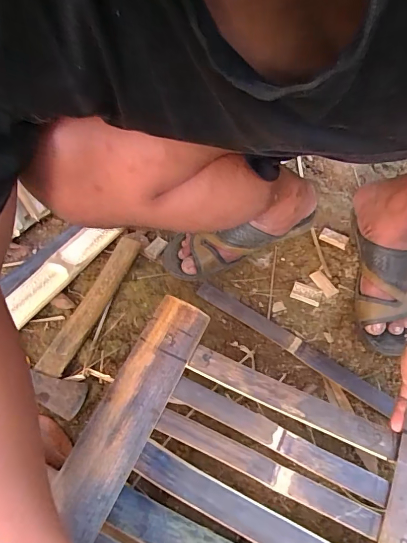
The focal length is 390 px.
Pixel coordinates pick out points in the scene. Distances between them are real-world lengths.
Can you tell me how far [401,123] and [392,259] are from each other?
354 millimetres

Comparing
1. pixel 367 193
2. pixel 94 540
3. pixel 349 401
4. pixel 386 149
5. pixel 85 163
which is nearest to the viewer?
pixel 386 149

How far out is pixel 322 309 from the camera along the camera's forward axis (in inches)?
23.38

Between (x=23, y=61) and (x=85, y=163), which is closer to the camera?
(x=23, y=61)

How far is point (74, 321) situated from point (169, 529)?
11.80 inches

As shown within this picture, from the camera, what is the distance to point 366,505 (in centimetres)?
35.8

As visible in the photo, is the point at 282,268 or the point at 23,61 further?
the point at 282,268

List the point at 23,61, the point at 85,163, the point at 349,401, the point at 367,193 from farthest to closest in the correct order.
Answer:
the point at 367,193, the point at 349,401, the point at 85,163, the point at 23,61

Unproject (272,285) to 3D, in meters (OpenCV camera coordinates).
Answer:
(0.108, 0.022, 0.616)

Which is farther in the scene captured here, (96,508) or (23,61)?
(96,508)

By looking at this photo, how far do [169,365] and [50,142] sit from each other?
0.754 feet

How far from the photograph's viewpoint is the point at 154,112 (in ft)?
0.80

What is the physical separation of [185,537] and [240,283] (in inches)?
14.05

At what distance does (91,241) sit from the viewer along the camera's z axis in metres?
0.64

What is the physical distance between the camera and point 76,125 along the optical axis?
0.27 meters

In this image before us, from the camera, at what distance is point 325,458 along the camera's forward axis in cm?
37.4

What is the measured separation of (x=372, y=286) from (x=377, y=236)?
71mm

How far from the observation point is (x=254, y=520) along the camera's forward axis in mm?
343

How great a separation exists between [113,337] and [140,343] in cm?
16.4

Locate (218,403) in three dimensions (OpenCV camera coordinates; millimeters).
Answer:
(15, 132, 393)

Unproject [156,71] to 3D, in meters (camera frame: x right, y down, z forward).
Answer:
(-0.026, -0.109, 0.215)

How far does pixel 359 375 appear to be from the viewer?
1.773 feet

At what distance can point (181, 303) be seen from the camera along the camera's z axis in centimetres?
42.2
